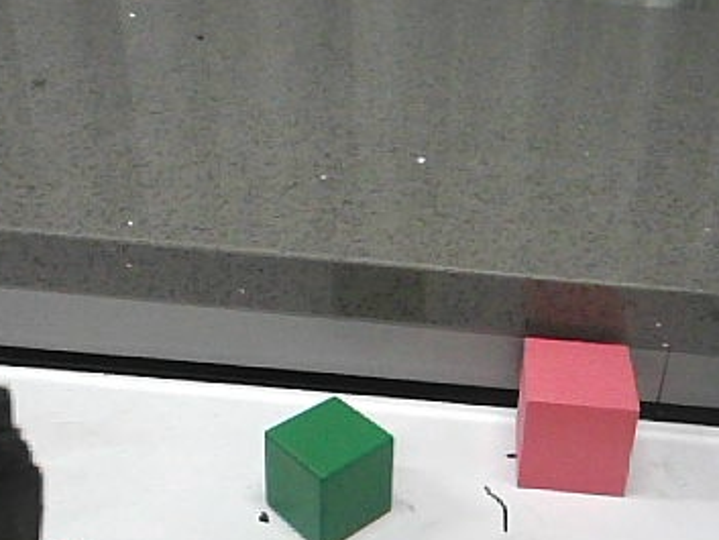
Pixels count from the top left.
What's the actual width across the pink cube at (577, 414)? 0.061 m
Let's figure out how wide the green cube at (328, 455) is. 0.072 m
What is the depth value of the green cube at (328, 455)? 0.493 m
